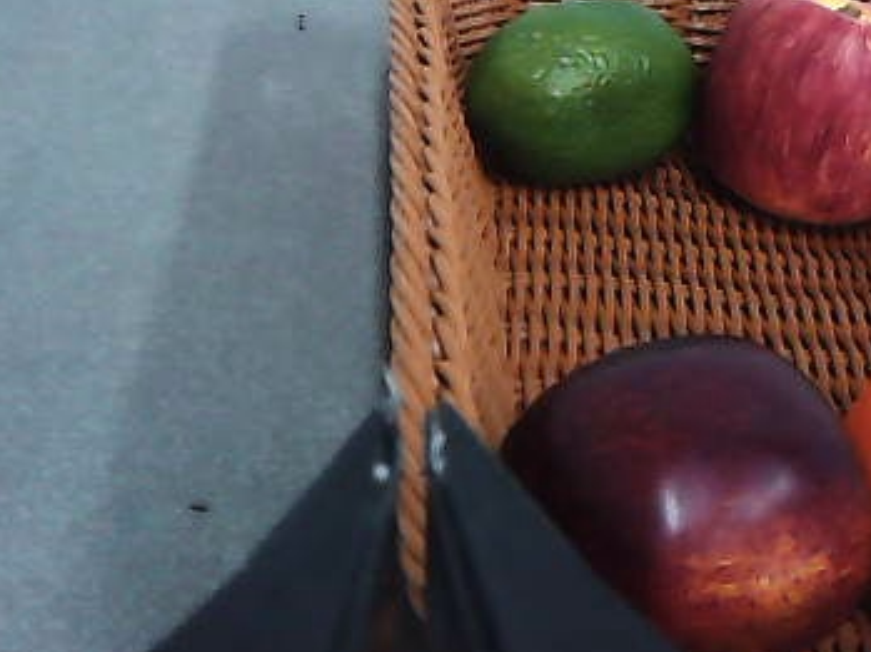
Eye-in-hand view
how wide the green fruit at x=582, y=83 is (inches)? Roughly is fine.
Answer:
3 in.
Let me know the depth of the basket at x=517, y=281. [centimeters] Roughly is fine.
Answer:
32 cm.
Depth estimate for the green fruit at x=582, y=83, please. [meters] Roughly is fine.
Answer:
0.33 m.
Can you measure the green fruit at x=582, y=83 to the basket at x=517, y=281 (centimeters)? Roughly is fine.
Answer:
6 cm.
